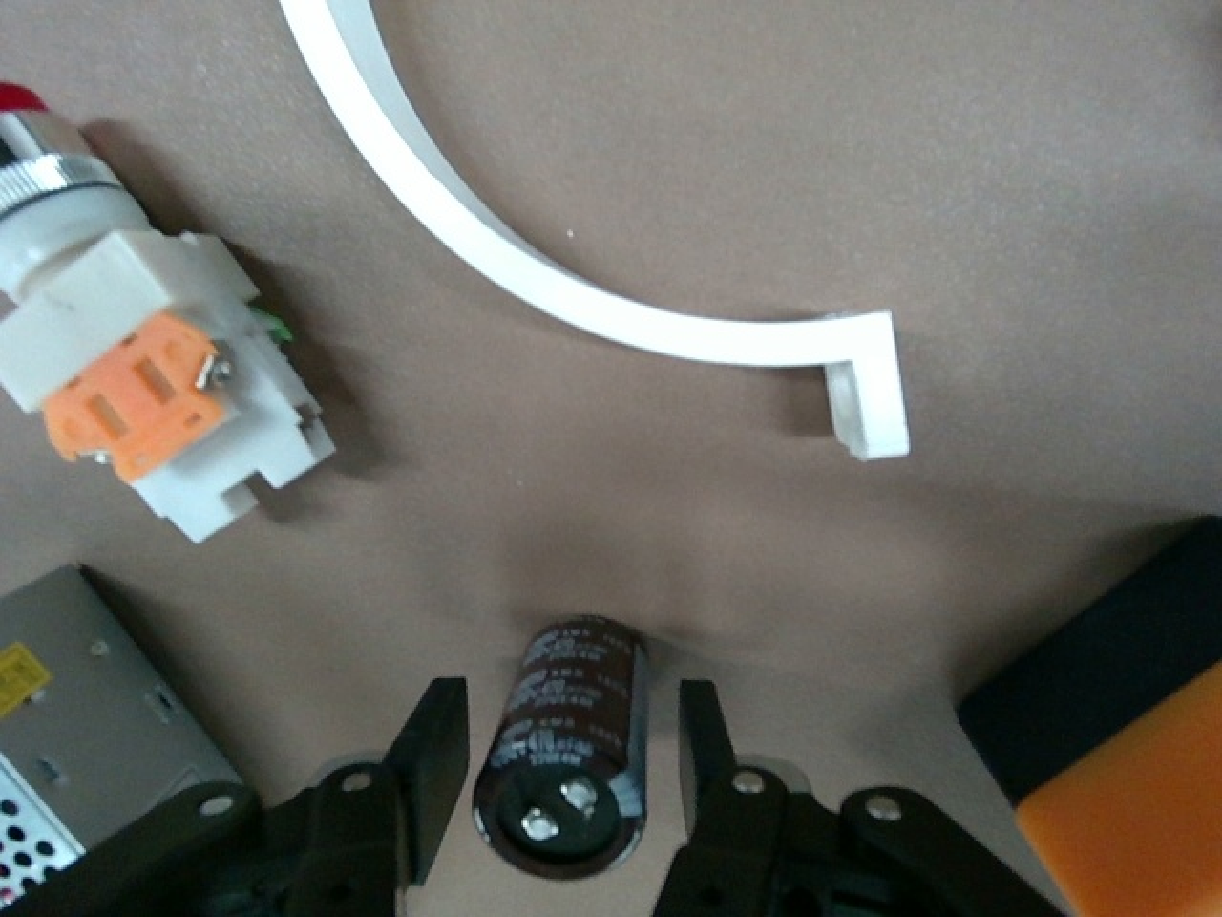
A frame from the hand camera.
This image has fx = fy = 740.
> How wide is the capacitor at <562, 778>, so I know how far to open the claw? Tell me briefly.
The capacitor at <562, 778>: about 27 millimetres.
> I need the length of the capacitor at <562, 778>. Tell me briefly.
Around 49 millimetres long.
